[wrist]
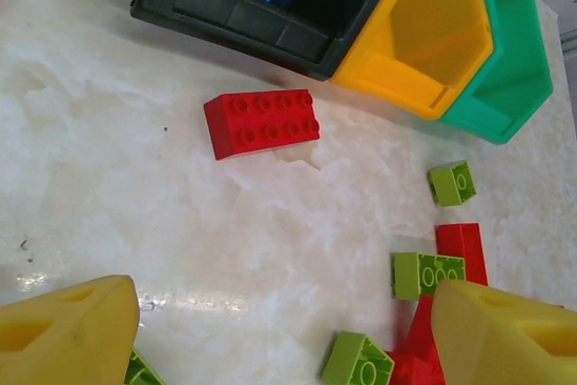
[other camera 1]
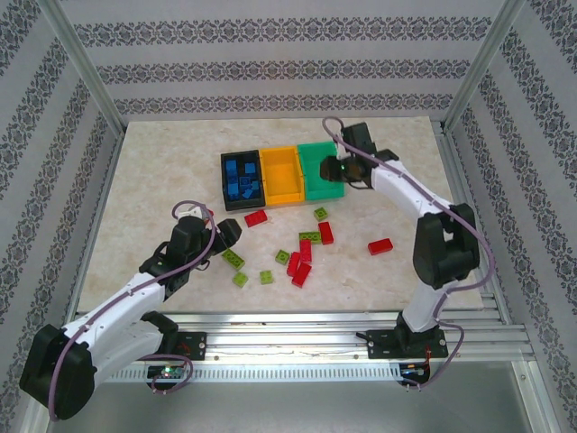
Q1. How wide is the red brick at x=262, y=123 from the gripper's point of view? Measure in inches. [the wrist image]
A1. around 1.3 inches

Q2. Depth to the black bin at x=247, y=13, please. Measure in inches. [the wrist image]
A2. around 8.1 inches

